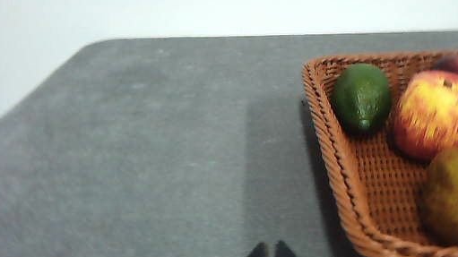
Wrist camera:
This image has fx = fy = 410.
Taking leftward in the camera view as positive, is the sideways position of the apple near (438, 113) minus that of the gripper positive or negative?

negative

From the viewpoint of someone looking out from the camera, is the apple near (438, 113) on their right or left?

right

